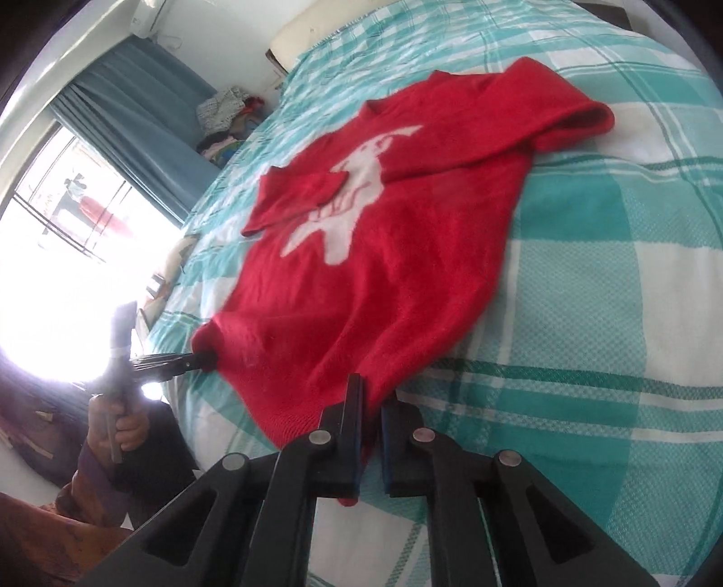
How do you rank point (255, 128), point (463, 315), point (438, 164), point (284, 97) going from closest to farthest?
point (463, 315)
point (438, 164)
point (284, 97)
point (255, 128)

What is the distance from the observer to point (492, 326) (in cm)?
13.1

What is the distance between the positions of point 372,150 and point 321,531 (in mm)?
373

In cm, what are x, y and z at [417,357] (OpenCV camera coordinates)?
(2.4, 2.1, 12.4)

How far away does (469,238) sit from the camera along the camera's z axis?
0.152m

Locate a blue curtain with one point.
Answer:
(135, 135)

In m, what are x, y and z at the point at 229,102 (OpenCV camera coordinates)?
(-1.138, -1.741, 1.621)

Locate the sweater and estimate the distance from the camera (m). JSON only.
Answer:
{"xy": [384, 252], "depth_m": 0.186}

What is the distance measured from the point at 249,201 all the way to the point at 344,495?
59.9cm

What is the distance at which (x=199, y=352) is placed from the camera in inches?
11.51

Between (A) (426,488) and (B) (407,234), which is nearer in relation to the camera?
(A) (426,488)

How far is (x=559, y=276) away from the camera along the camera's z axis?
0.118 meters

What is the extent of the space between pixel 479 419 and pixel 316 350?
0.388 ft

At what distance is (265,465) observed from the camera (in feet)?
0.231

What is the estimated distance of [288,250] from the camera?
293mm

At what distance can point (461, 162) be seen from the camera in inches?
7.39

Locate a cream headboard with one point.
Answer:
(316, 32)

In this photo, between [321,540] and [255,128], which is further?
[255,128]

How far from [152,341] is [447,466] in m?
0.736

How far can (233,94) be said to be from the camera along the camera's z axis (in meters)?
1.603
